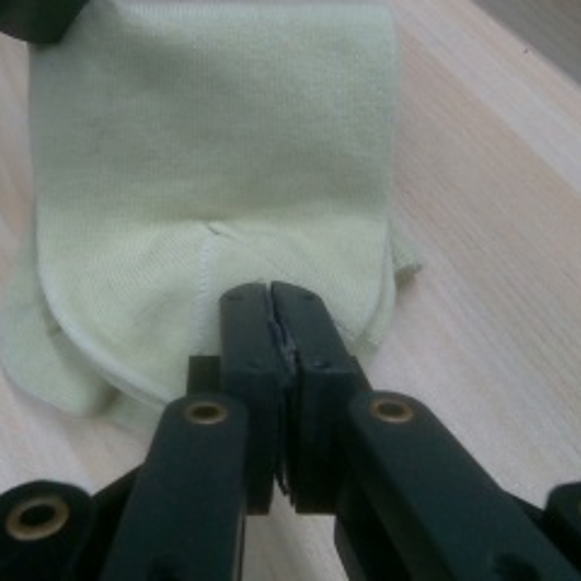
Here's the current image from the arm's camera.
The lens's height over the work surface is 4.8 inches.
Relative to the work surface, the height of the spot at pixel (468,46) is 0.0 inches.
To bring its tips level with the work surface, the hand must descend 0.7 inches.
